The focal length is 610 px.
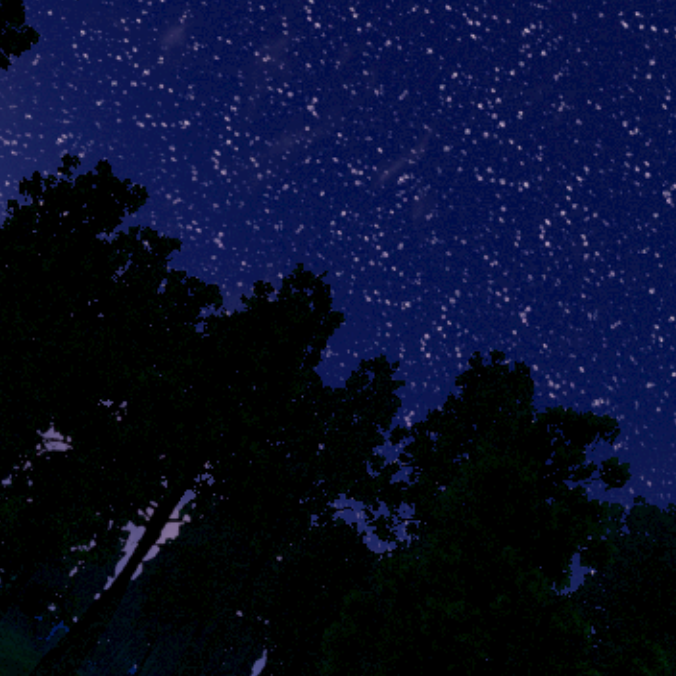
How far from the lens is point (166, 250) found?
173ft

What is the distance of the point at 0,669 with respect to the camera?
53.6m

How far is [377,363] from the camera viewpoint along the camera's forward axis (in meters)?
65.7

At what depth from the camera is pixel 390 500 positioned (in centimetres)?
5013

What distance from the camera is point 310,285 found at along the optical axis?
49418mm
